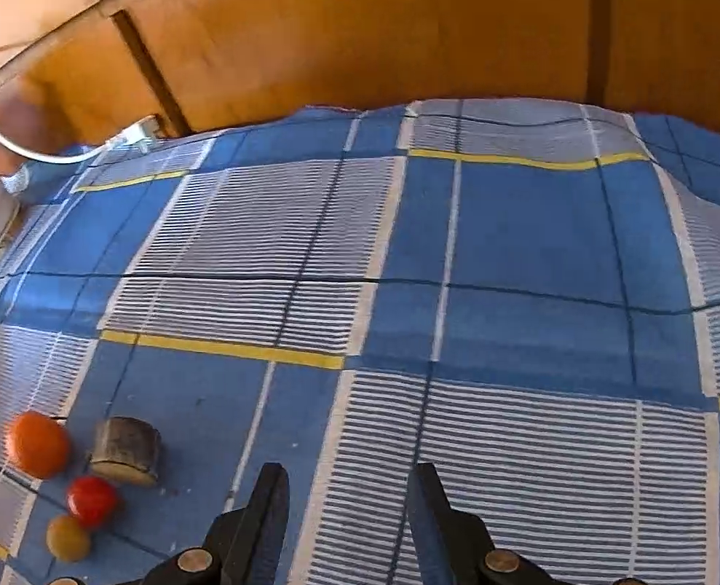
Looking at this photo, is point (255, 155) or point (177, 319) farther from where the picture was taken? point (255, 155)
Which has the larger depth value, point (381, 226) or point (398, 350)? point (381, 226)
How far away from the viewer does point (69, 298) sit? 28.4 centimetres
Quick one: depth of point (298, 574)? 15.0 centimetres
